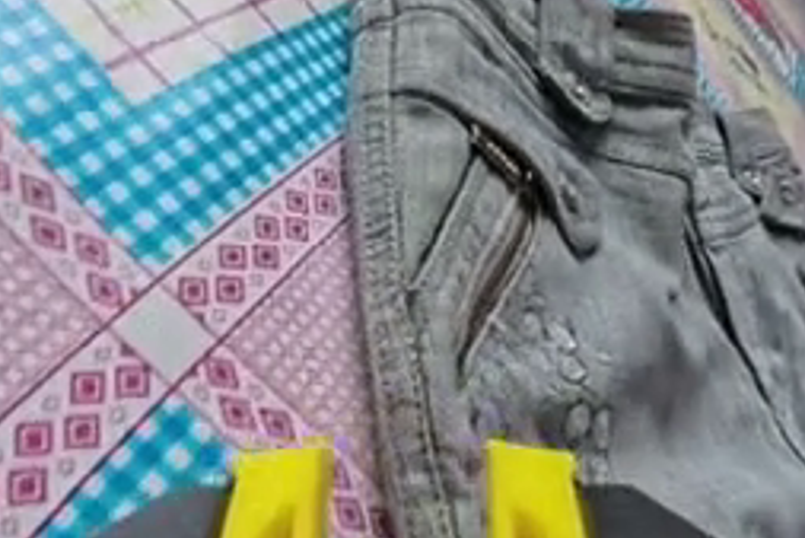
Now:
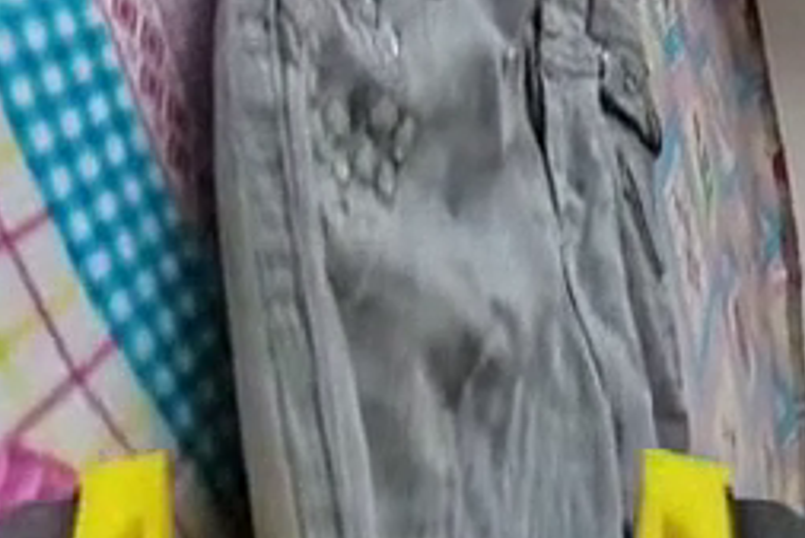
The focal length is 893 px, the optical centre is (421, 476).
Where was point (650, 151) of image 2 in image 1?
out of view
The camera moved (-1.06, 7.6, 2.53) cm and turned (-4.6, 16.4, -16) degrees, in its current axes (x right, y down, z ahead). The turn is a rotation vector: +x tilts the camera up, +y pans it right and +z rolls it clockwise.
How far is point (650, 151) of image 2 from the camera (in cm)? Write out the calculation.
Match in image 1: out of view, so can't triangulate
Estimated depth ≈ 53.9 cm
